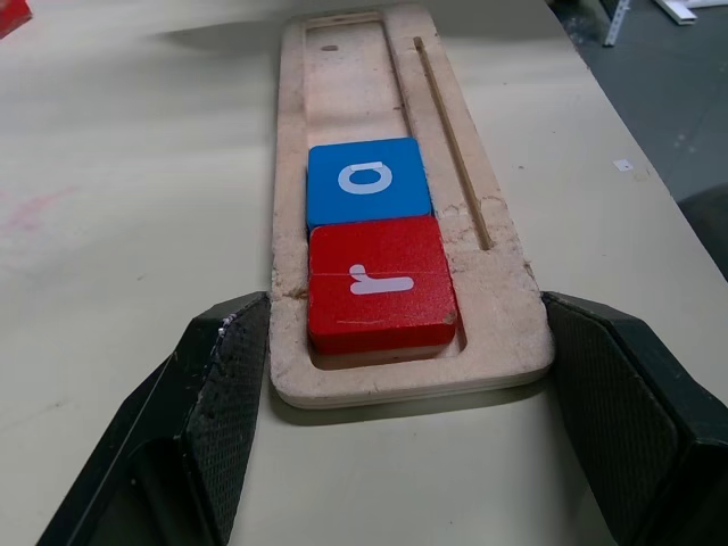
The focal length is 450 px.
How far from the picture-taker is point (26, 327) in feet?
0.359

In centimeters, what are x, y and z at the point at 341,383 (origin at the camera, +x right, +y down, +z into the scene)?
(-0.5, 2.2, 9.1)

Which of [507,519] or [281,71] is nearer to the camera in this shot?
[507,519]

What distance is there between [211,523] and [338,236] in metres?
0.064

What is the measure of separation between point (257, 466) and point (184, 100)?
0.138m

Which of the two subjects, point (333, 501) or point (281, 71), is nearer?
point (333, 501)

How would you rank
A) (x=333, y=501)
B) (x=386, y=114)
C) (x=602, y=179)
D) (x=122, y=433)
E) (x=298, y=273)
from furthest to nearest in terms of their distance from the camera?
(x=386, y=114) > (x=602, y=179) > (x=298, y=273) > (x=333, y=501) > (x=122, y=433)

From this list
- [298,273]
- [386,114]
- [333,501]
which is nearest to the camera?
[333,501]

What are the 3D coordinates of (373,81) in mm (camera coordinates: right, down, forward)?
(3, -70, 163)

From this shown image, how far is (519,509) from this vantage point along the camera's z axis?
8.0 centimetres

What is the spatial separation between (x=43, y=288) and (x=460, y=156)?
120 mm

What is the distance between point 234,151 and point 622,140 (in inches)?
4.88

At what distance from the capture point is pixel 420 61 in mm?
167

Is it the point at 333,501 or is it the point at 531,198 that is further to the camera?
the point at 531,198

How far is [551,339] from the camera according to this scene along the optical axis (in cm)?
9.5

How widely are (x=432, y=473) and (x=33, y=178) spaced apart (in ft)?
0.499

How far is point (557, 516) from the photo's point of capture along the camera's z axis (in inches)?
3.10

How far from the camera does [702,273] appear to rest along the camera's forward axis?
0.354 ft

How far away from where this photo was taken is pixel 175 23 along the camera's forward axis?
8.24 inches

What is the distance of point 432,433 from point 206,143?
0.386ft

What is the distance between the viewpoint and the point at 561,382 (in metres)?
0.091

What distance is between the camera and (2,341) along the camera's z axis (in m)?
0.107

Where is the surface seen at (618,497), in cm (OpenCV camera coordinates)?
(4.0, 3.6, 7.1)
